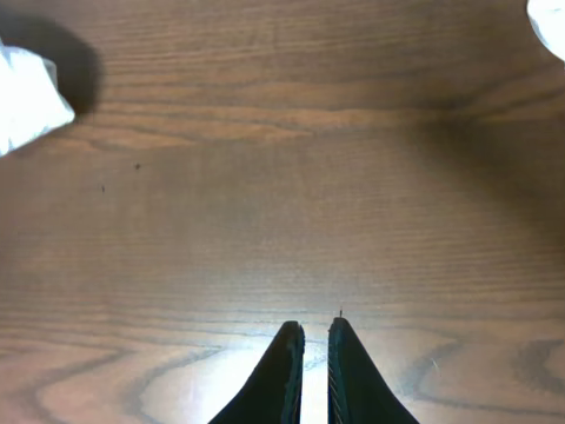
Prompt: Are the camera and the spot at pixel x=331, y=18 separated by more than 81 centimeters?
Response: no

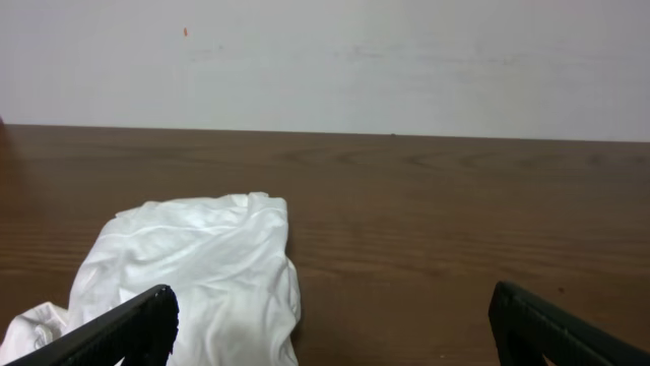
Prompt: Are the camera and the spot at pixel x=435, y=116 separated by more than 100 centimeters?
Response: no

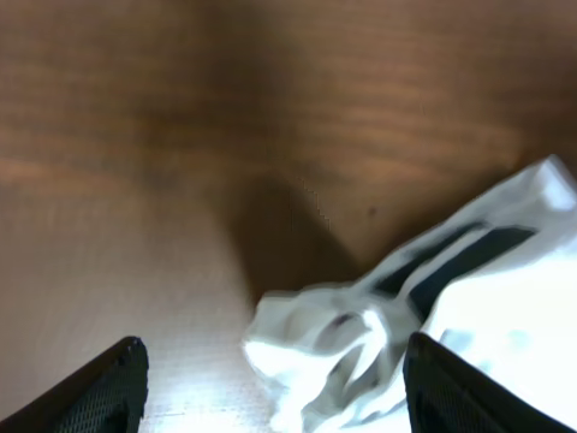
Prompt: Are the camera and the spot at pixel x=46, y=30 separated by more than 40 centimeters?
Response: no

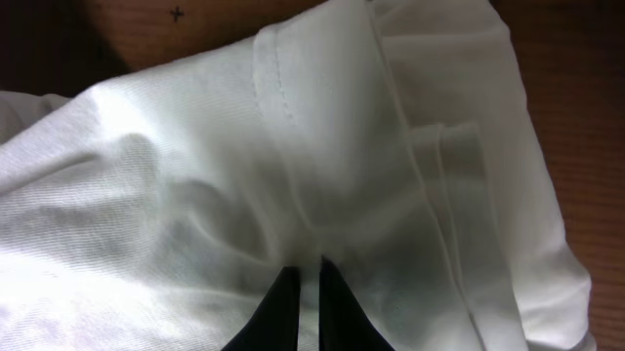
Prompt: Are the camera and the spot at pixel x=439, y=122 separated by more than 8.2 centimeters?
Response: yes

